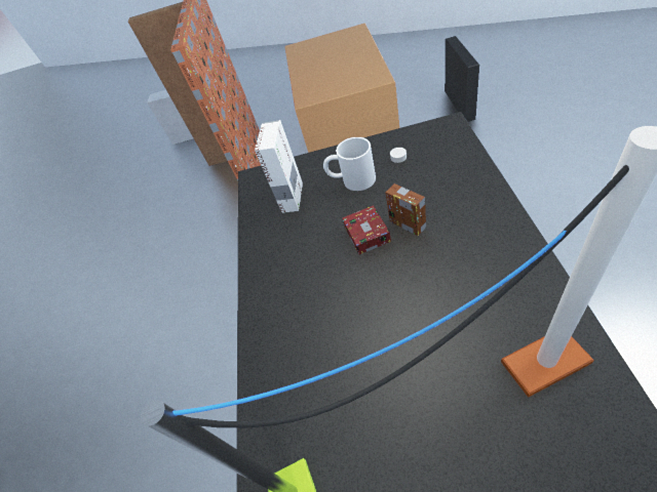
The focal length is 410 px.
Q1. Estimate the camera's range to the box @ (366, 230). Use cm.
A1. 79.6 centimeters.

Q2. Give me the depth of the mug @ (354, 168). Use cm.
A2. 86.5 centimeters.

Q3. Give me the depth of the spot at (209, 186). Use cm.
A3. 259.9 centimeters.

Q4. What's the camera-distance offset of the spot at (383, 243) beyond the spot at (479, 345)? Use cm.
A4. 16.2 centimeters.

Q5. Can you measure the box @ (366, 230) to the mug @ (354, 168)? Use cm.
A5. 15.1 centimeters.

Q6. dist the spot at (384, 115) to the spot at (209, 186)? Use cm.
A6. 116.9 centimeters.

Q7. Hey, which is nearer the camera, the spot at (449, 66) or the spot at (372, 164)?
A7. The spot at (372, 164).

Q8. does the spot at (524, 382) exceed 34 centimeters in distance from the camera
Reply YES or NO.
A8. YES.

